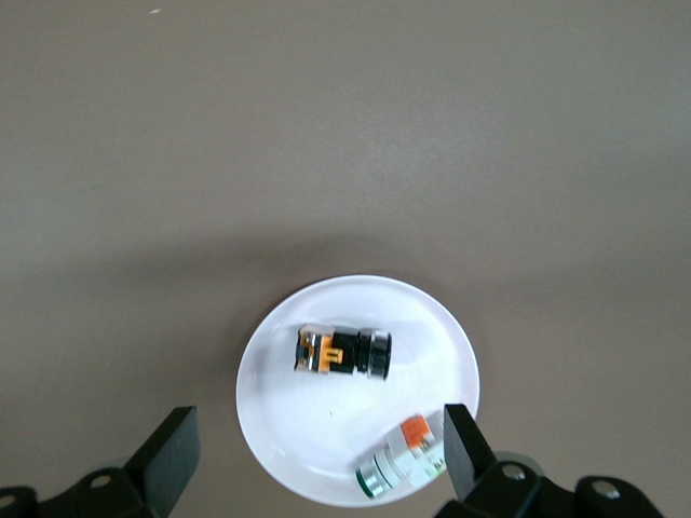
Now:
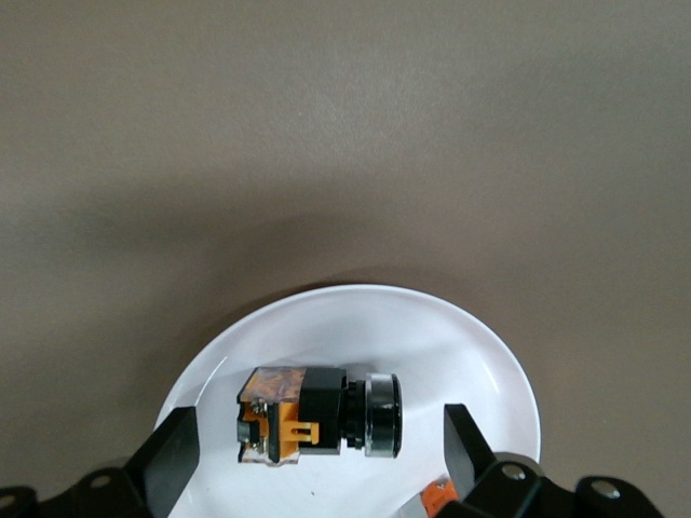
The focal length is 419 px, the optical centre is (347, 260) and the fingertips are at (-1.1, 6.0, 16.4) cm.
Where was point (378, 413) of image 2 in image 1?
[377, 352]
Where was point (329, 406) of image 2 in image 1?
[349, 344]
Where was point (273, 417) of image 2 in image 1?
[317, 344]
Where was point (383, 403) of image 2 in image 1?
[381, 346]
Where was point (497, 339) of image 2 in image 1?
[456, 323]
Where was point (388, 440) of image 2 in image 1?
[380, 368]
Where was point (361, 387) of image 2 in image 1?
[368, 338]
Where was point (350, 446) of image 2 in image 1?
[359, 370]
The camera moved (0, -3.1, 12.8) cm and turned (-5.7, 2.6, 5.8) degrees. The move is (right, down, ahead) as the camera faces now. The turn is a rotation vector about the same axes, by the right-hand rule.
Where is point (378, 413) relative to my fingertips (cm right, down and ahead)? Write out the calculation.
In image 1: (377, 352)
Lens distortion: small
Without the rotation = (377, 352) rotated by (5.7, -2.6, -5.8) degrees = (365, 307)
Shift in y = 307 - 413 = -106 px
Pixels from centre = 307 - 260 = 47 px
Depth = (focal length * move down - pixels from centre * move ahead) / shift = (419 * (-3.1) - 47 * 12.8) / (-106) = (-1298.9 - 601.6) / (-106) = -1900.5 / (-106) = 17.9 cm
Right of the camera = (x - centre x) * depth / focal length = (378 - 347) * 17.9 / 419 = 1.3 cm
Down from the camera = (y - centre y) * depth / focal length = (413 - 260) * 17.9 / 419 = 6.5 cm
From the fingertips = (right, down, depth) - fingertips = (1.3, 6.5, 17.9) - (-1.1, 6.0, 16.4) = (2.4, 0.5, 1.5) cm
Between the fingers? maybe
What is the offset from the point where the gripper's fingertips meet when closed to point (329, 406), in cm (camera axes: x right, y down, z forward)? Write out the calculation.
In image 1: (349, 344)
Lens distortion: small
Without the rotation = (349, 344) rotated by (5.7, -2.6, -5.8) degrees = (336, 302)
Shift in y = 302 - 406 = -104 px
Pixels from centre = 302 - 260 = 42 px
Depth = (focal length * move down - pixels from centre * move ahead) / shift = (419 * (-3.1) - 42 * 12.8) / (-104) = (-1298.9 - 537.6) / (-104) = -1836.5 / (-104) = 17.7 cm
Right of the camera = (x - centre x) * depth / focal length = (329 - 347) * 17.7 / 419 = -0.8 cm
Down from the camera = (y - centre y) * depth / focal length = (406 - 260) * 17.7 / 419 = 6.2 cm
From the fingertips = (right, down, depth) - fingertips = (-0.8, 6.2, 17.7) - (-1.1, 6.0, 16.4) = (0.3, 0.2, 1.3) cm
Between the fingers? maybe
